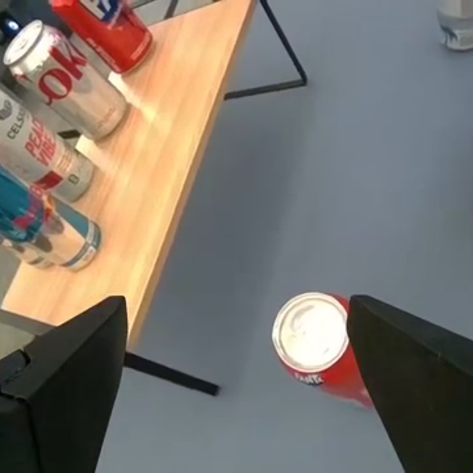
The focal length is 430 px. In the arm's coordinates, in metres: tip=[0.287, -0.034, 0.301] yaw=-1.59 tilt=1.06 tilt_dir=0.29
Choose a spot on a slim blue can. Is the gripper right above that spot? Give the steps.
Slim blue can: pixel (25, 214)
Spot straight below the gripper: (396, 465)
Offset right in the image ≈ -0.188 m
Offset up in the image ≈ 0.149 m
Image right, in the arm's axes = (cos(yaw), sin(yaw)) = (cos(-1.59), sin(-1.59)) = (-0.019, -1.000)
Image up, in the arm's axes = (-sin(yaw), cos(yaw)) = (1.000, -0.019)
Move = offset right · image right + offset up · image up = -0.188 · (-0.019, -1.000) + 0.149 · (1.000, -0.019) = (0.153, 0.185) m
Target = tip + move = (0.287, -0.034) + (0.153, 0.185) = (0.440, 0.151) m
Length of the move = √(0.153² + 0.185²) = 0.240 m
Lined up (within 0.02 m)? 0.240 ≥ 0.02, so no
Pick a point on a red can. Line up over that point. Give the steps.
Red can: pixel (101, 20)
Spot straight below the gripper: (396, 465)
Offset right in the image ≈ -0.135 m
Offset up in the image ≈ 0.352 m
Image right, in the arm's axes = (cos(yaw), sin(yaw)) = (cos(-1.59), sin(-1.59)) = (-0.019, -1.000)
Image up, in the arm's axes = (-sin(yaw), cos(yaw)) = (1.000, -0.019)
Move = offset right · image right + offset up · image up = -0.135 · (-0.019, -1.000) + 0.352 · (1.000, -0.019) = (0.355, 0.128) m
Target = tip + move = (0.287, -0.034) + (0.355, 0.128) = (0.642, 0.094) m
Length of the move = √(0.355² + 0.128²) = 0.377 m
Lined up already (within 0.02 m)? 0.377 ≥ 0.02, so no
